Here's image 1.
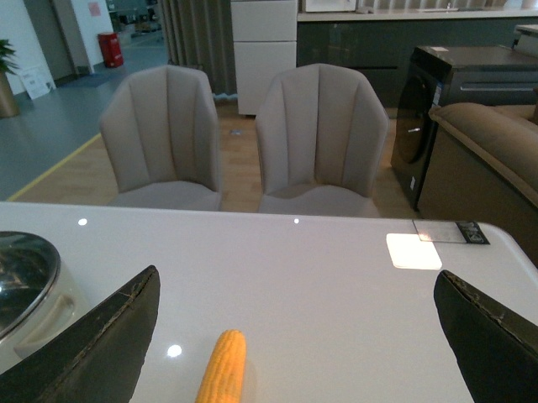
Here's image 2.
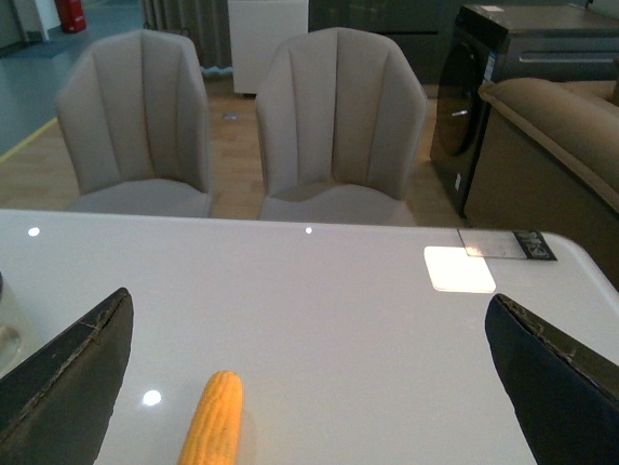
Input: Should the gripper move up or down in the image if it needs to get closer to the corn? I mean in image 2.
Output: Down.
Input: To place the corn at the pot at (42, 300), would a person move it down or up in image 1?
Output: Up.
